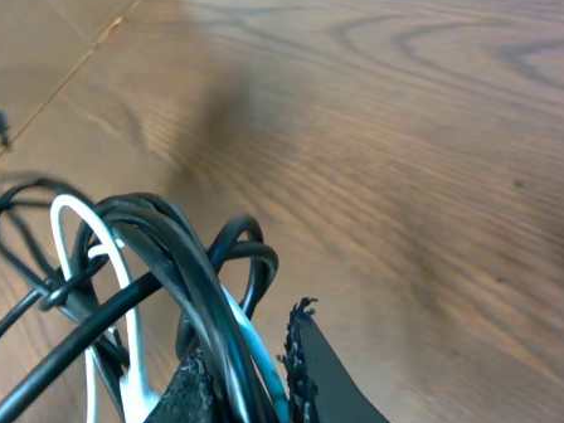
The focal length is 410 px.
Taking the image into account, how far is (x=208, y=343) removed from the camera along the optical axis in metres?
0.078

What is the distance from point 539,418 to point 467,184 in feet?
0.560

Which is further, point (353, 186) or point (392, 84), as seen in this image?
point (392, 84)

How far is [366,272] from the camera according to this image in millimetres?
342

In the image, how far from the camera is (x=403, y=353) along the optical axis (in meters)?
0.303

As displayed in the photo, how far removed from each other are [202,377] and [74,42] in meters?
0.855

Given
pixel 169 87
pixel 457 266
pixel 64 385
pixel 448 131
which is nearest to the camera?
pixel 457 266

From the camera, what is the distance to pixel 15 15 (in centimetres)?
66.3

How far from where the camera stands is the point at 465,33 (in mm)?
425

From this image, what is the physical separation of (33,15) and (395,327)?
0.777 m

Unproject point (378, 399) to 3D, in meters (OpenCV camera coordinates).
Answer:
(0.067, 0.132, 0.295)

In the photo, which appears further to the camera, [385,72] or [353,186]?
[385,72]

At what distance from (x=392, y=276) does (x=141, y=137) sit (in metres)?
0.395

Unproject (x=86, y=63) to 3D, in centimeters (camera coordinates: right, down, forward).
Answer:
(-38.1, -28.8, 75.8)

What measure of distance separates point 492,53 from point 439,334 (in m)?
0.271

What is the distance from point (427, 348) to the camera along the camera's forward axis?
11.76 inches

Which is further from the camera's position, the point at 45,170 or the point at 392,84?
the point at 45,170

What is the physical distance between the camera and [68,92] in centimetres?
72.8

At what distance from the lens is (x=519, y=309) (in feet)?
0.951

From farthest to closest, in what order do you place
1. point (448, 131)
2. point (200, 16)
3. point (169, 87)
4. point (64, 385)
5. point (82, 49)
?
point (82, 49)
point (200, 16)
point (169, 87)
point (64, 385)
point (448, 131)

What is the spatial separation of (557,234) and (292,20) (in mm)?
411

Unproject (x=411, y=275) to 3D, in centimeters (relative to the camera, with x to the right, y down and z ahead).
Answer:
(9.9, 4.9, 32.8)

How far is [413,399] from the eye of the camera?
0.940 ft
